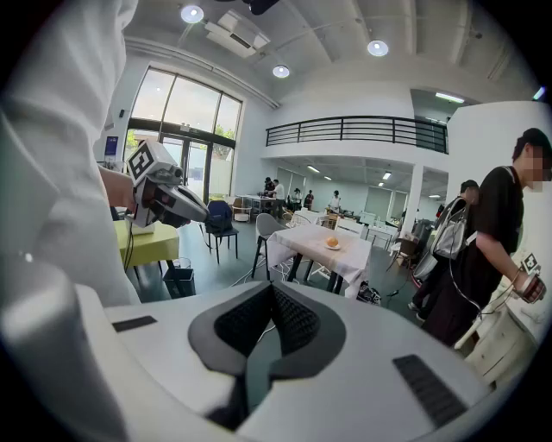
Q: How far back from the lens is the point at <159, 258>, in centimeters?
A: 68 cm
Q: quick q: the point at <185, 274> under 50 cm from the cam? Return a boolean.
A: False
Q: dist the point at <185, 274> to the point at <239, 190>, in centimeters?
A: 426 cm
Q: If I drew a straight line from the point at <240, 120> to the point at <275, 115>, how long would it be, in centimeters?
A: 168 cm
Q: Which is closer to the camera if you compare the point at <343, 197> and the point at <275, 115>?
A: The point at <275, 115>
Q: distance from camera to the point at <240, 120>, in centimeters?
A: 426 cm
